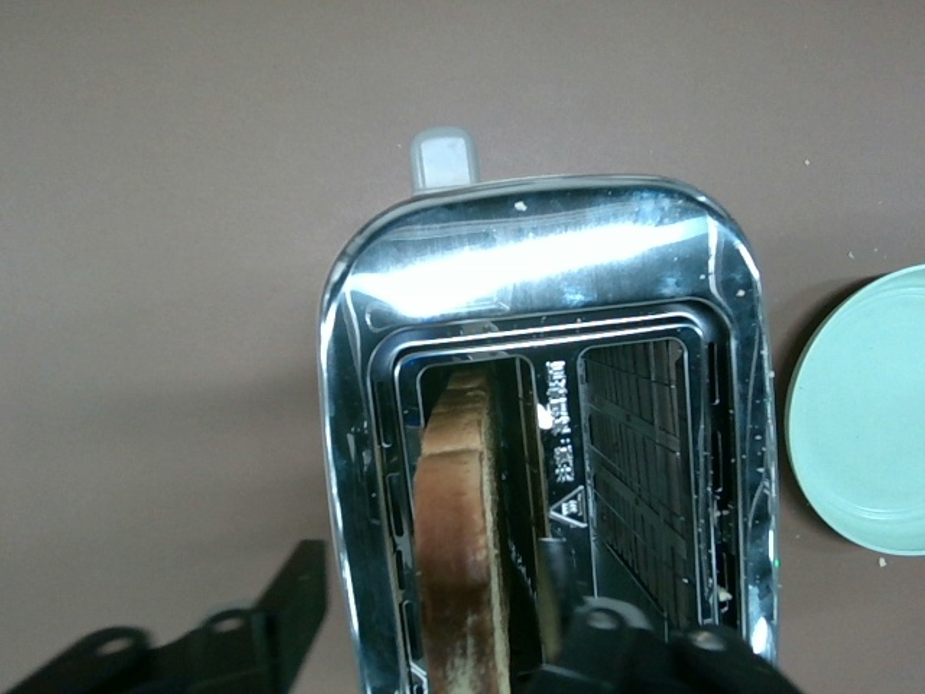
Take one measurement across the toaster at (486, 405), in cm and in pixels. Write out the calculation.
True size ≈ 15.0 cm
Edges: (322, 420), (771, 381)
Size in the image = √((771 − 322)² + (420 − 381)²) = 451 px
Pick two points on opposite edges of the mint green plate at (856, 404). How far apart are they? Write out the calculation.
True size ≈ 16.9 cm
Edges: (855, 294), (855, 541)
Size in the image = 541 − 294 = 247 px
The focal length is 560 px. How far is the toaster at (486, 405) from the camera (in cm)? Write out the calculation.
Distance from the camera = focal length × true size / size in the image = 560 × 15.0 / 451 = 18.6 cm
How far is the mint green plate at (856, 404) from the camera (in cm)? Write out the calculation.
Distance from the camera = focal length × true size / size in the image = 560 × 16.9 / 247 = 38.3 cm
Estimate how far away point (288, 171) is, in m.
0.339
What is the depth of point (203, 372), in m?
0.347
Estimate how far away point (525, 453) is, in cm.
19.0
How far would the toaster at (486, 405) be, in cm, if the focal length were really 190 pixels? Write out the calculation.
Distance from the camera = focal length × true size / size in the image = 190 × 15.0 / 451 = 6.3 cm
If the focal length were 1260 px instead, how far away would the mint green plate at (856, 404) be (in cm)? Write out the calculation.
Distance from the camera = focal length × true size / size in the image = 1260 × 16.9 / 247 = 86.2 cm
